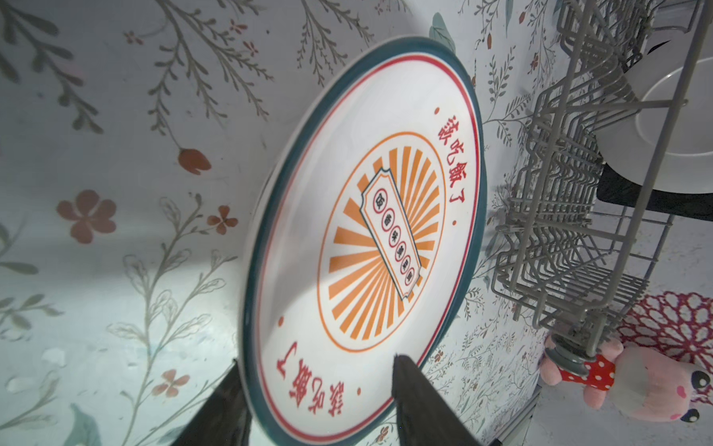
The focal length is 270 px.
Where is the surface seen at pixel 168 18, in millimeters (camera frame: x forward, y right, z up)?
(82, -63, 64)

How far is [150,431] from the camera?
11.1cm

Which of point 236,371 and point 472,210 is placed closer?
point 236,371

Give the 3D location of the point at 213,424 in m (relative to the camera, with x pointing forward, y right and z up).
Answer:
(0.061, -0.034, -0.045)

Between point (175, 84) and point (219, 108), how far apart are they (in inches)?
0.60

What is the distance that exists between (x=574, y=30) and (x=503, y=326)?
12.38 inches

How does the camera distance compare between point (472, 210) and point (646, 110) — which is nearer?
point (472, 210)

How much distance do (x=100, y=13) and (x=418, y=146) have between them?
136 mm

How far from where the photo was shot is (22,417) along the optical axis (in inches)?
3.23

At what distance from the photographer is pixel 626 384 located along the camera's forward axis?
19.40 inches

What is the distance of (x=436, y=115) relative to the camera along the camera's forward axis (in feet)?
0.48

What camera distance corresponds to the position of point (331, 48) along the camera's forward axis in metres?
0.12

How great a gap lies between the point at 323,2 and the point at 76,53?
0.300 ft

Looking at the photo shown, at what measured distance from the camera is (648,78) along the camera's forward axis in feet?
1.09

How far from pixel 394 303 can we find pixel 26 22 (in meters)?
0.19

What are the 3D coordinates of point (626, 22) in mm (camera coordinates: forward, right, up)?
(334, 306, 215)

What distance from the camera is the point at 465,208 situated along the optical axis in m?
0.20

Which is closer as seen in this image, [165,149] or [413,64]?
[165,149]

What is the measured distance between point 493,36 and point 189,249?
230mm

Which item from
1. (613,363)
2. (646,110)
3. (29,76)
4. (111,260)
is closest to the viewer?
(29,76)

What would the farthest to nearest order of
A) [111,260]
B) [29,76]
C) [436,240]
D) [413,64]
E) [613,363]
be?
[613,363]
[436,240]
[413,64]
[111,260]
[29,76]

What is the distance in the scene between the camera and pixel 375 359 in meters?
0.17

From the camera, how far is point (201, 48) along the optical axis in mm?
90
